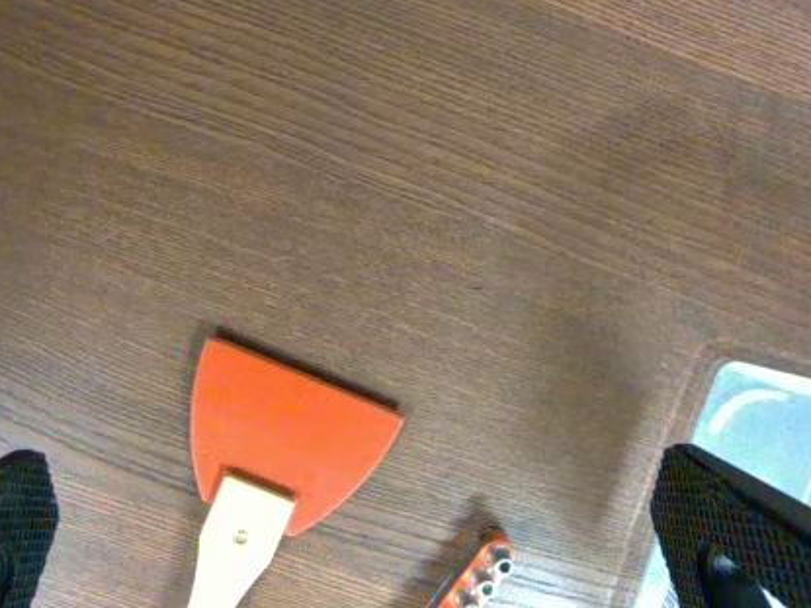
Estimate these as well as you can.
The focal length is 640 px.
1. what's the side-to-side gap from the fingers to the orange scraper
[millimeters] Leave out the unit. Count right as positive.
-30
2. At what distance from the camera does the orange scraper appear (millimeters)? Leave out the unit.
292
